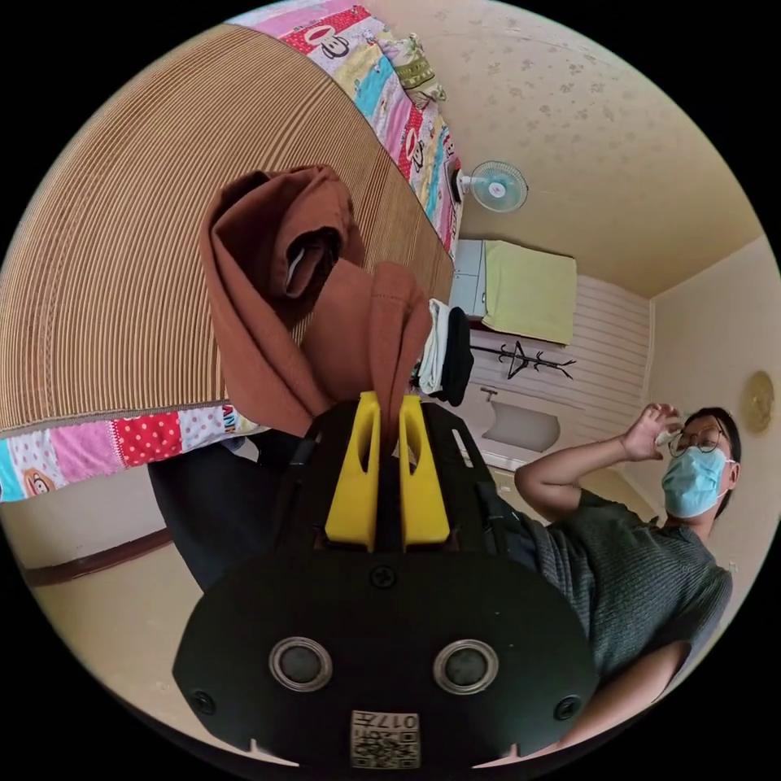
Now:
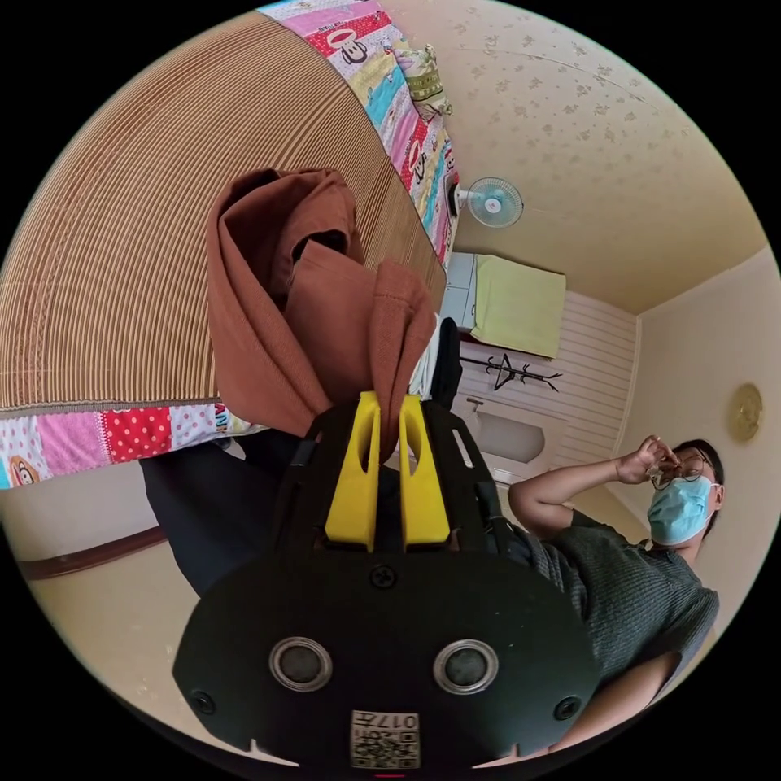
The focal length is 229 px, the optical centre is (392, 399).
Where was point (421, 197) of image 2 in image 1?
[422, 185]
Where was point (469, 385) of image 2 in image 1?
[482, 374]
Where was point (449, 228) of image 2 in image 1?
[454, 215]
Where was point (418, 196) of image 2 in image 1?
[418, 184]
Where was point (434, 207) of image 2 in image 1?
[437, 195]
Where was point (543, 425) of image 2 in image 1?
[558, 414]
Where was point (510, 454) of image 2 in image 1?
[525, 443]
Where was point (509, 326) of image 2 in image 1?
[521, 313]
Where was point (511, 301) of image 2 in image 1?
[521, 287]
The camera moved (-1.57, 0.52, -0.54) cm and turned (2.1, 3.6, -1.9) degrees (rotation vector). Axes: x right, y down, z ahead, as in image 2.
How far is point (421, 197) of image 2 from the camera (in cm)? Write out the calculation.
In image 1: (422, 185)
Lens distortion: too large to triangulate
Estimated depth ~ 81.4 cm
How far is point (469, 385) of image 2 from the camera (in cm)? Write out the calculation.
In image 1: (482, 374)
Lens distortion: small
With the camera's turn undone = (482, 374) rotated by (-2.1, -3.6, 1.9) degrees = (466, 386)
Shift in x = 466 - 469 = -3 px, too small to triangulate
Estimated depth ~ 277.3 cm
